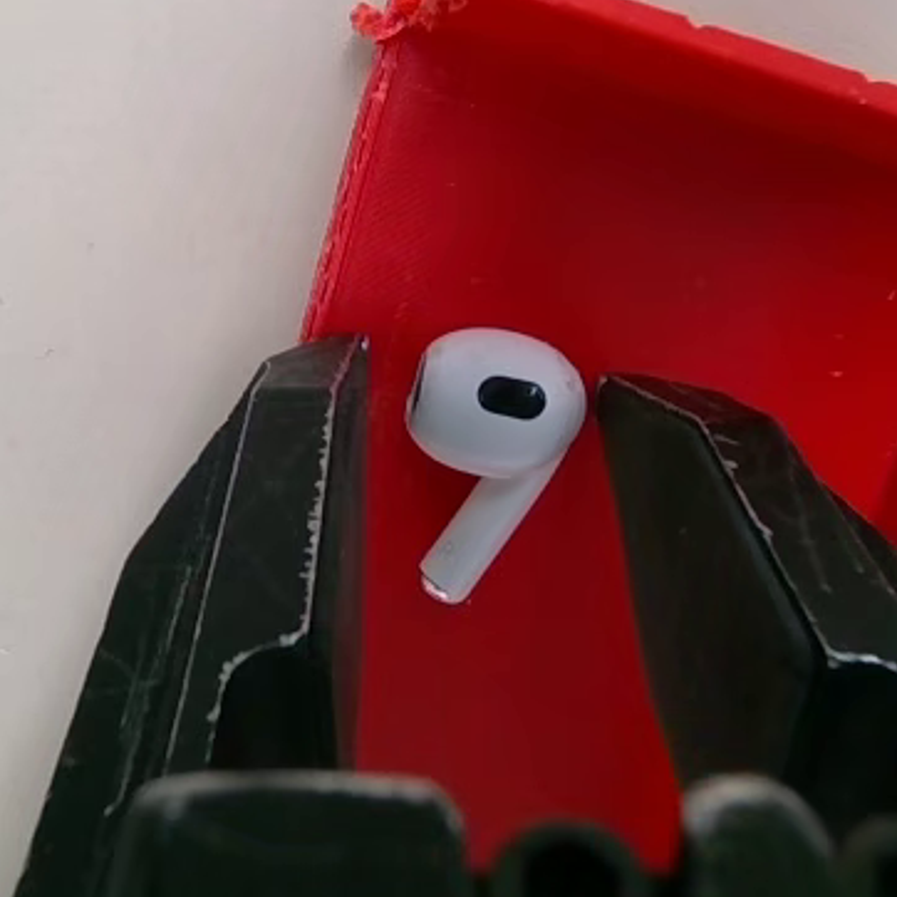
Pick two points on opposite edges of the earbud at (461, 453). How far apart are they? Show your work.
Actual size ≈ 1.6 cm
Opposite edges: (408, 422), (536, 497)
Size in pixels = √((536 − 408)² + (497 − 422)²) = 148 px
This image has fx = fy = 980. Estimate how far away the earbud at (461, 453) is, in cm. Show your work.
Distance = focal length × actual size / size in pixels = 980 × 1.6 / 148 = 10.6 cm
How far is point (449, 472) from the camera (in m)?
0.110
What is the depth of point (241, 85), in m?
0.103
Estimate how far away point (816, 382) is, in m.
0.111
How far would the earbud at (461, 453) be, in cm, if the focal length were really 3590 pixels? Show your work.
Distance = focal length × actual size / size in pixels = 3590 × 1.6 / 148 = 38.8 cm
